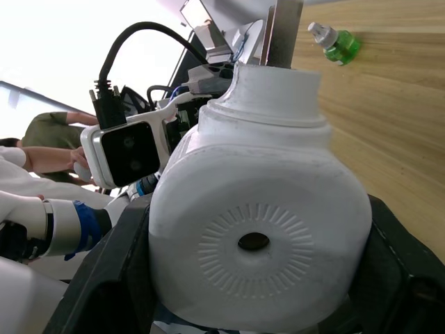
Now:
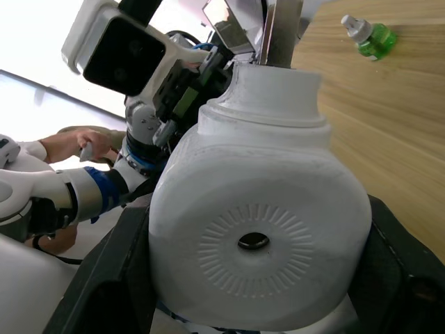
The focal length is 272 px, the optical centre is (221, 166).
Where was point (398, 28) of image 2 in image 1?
[361, 35]
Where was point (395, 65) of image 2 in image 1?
[359, 70]
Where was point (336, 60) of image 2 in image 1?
[307, 64]
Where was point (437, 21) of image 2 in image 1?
[394, 29]
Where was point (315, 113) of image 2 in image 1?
on the gripper
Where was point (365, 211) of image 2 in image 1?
on the gripper
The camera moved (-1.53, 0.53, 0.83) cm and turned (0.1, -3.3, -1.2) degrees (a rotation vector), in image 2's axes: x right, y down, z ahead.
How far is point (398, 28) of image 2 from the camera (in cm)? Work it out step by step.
Same point in image 1: (361, 35)
Lens distortion: too large to triangulate
Depth by eye ~ 37.4 cm
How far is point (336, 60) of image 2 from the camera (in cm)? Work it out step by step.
Same point in image 1: (307, 64)
Lens distortion: small
With the camera's turn undone = (307, 64) rotated by (-0.1, 3.3, 1.2) degrees = (327, 64)
Shift in x = 327 - 336 = -9 px, too small to triangulate
Depth by eye ~ 47.2 cm
